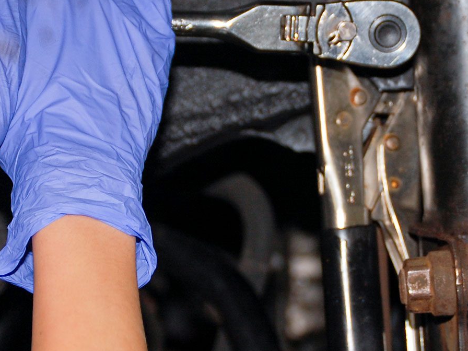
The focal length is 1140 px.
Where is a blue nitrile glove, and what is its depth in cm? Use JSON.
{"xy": [85, 107], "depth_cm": 49.3}
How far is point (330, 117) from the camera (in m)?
0.55
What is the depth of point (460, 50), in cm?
51.8
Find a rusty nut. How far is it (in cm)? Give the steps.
Location: (429, 283)
Edge pixels: (428, 253), (431, 314)
Apparent size = √((431 - 428)² + (314 - 253)²) = 61 px
Real size ≈ 2.7 cm
Distance from the camera = focal length × real size / apparent size = 1140 × 2.7 / 61 = 50.5 cm
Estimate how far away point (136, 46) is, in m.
0.52
